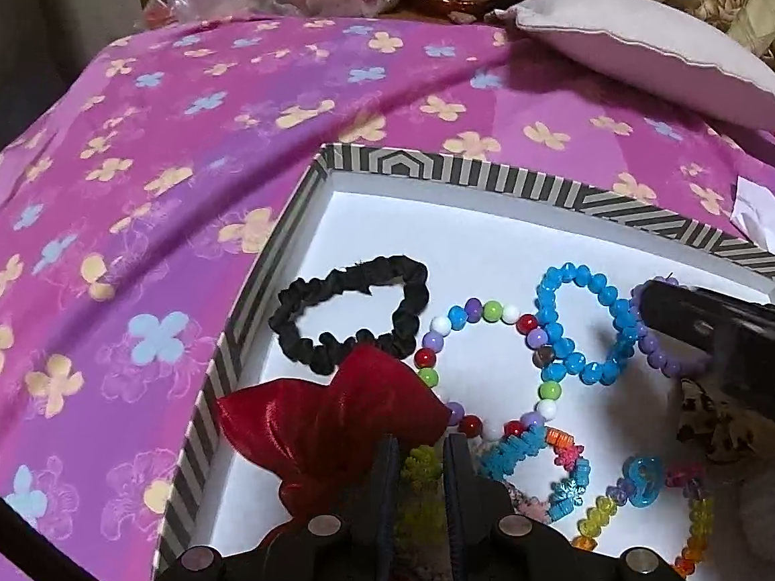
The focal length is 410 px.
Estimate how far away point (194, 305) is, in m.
0.19
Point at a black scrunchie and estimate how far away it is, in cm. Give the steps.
Pixel: (302, 294)
Edges: (275, 332), (428, 300)
Size in the image = √((428 - 275)² + (332 - 300)²) = 156 px
Physical size ≈ 7.1 cm
Distance = focal length × physical size / size in the image = 410 × 7.1 / 156 = 18.7 cm
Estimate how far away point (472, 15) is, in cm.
54.2
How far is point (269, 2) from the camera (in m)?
0.49
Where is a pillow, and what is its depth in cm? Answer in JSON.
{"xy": [626, 36], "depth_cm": 25.5}
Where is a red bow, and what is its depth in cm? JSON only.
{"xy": [309, 433], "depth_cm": 14.2}
